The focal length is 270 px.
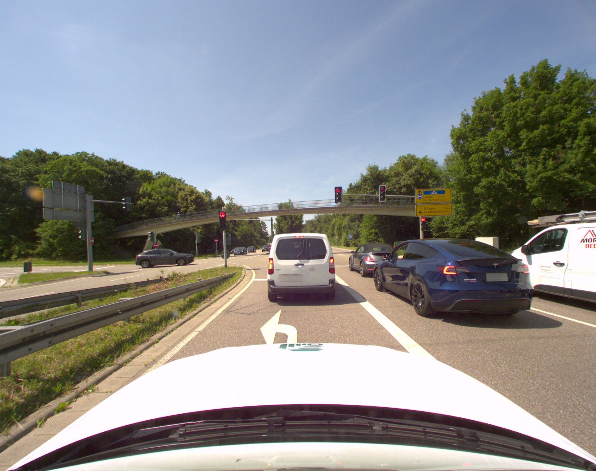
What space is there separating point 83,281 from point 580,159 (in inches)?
1178

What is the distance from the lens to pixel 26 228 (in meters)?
47.2

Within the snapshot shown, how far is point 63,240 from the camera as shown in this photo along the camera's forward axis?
43.0 metres

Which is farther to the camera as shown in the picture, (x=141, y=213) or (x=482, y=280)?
(x=141, y=213)

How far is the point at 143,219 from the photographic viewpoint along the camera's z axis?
51.0 m

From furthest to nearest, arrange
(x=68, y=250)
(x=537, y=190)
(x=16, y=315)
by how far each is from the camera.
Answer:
(x=68, y=250) > (x=537, y=190) > (x=16, y=315)

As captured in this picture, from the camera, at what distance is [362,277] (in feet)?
38.5

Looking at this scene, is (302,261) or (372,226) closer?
(302,261)

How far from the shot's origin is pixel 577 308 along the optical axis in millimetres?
5821

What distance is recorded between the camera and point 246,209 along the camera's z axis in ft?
141

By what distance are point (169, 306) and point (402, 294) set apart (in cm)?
560

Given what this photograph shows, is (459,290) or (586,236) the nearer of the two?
(459,290)

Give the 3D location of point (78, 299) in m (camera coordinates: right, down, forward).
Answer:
(-5.50, 1.60, 6.64)

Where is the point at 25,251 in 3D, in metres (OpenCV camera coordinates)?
(-45.67, 2.71, 44.60)

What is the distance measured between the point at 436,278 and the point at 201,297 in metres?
5.79

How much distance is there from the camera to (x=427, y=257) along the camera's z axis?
556 cm

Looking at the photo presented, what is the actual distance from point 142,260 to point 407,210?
30.1m

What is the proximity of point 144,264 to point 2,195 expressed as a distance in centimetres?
4287

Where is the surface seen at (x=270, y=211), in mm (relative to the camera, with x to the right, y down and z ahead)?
(-3932, -3376, 38576)

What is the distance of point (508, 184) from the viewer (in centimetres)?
2002

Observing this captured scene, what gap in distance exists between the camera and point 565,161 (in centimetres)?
1692

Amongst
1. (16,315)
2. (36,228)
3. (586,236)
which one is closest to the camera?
(16,315)

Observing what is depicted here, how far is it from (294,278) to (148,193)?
55722 mm
